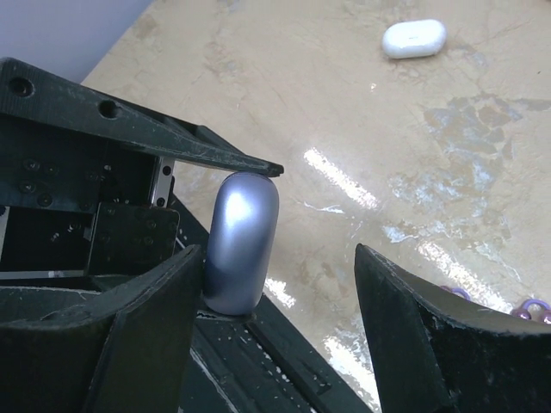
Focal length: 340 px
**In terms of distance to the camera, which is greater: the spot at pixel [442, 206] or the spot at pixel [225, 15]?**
The spot at pixel [225, 15]

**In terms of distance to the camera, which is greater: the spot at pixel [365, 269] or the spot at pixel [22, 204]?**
The spot at pixel [22, 204]

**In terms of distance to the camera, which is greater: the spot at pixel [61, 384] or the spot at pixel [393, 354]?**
The spot at pixel [393, 354]

